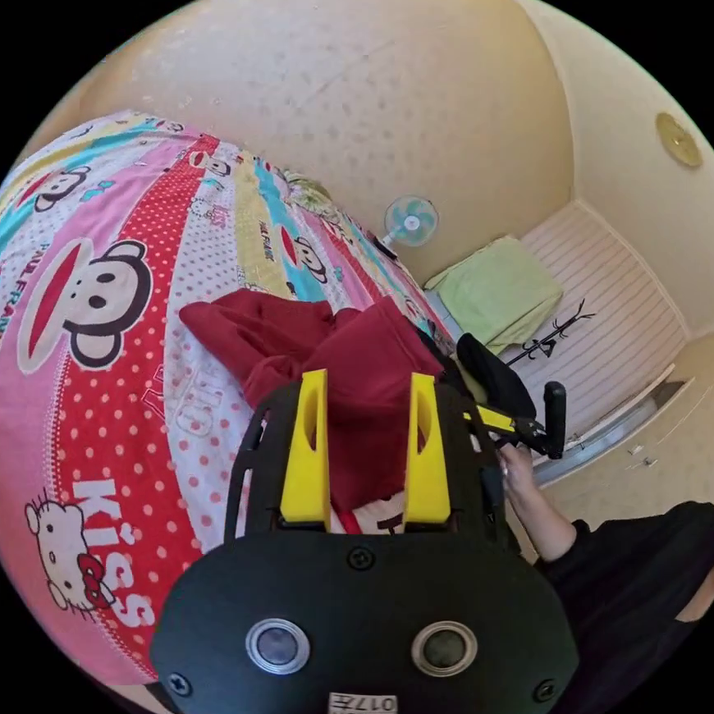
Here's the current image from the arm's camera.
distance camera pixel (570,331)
Somewhere near 192.1cm.

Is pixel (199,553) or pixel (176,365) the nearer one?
Should be pixel (199,553).

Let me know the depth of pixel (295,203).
I'd say 91.9cm.

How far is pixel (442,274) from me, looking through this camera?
240.2cm from the camera.

